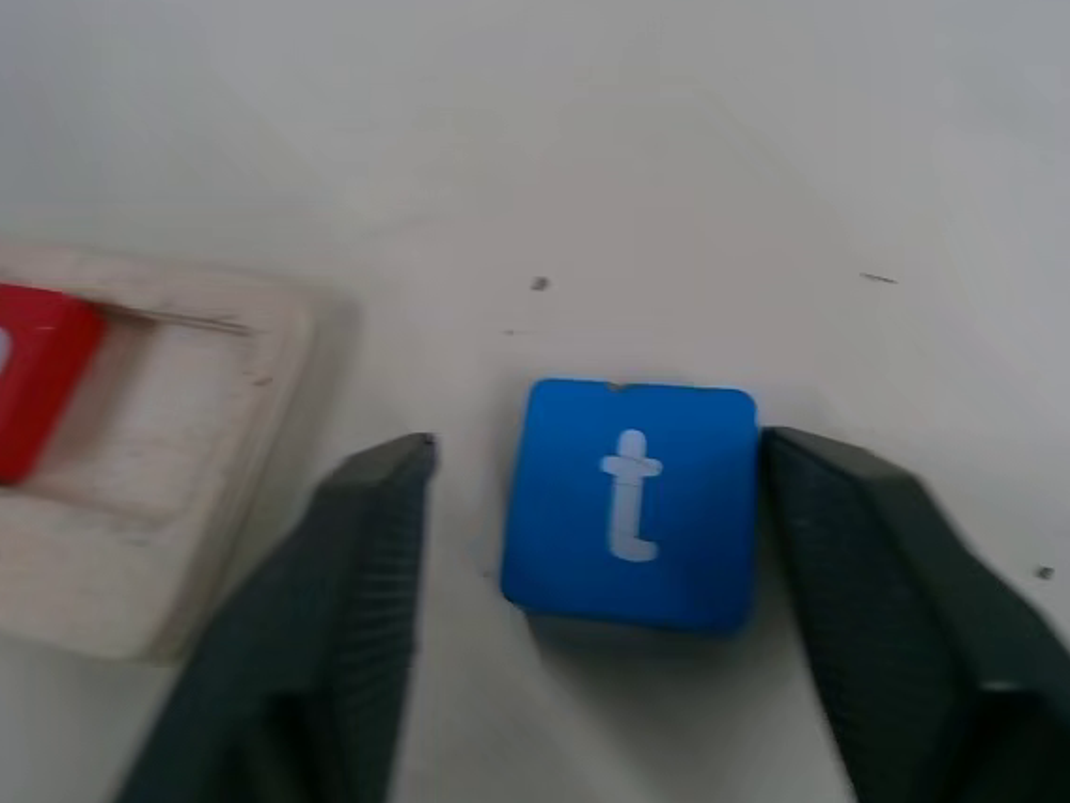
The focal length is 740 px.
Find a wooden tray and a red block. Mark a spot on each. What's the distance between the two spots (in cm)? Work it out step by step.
Wooden tray: pixel (151, 472), depth: about 11.9 cm
Red block: pixel (19, 377), depth: about 12.1 cm
Gap across the image: about 2.8 cm
Depth gap = 12.1 - 11.9 = 0.2 cm
Distance = sqrt(gap across the image^2 + depth gap^2) = sqrt(2.8^2 + 0.2^2) = 2.8 cm
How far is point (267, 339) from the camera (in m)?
0.123
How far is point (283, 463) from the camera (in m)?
0.123
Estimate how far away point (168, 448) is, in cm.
12.0
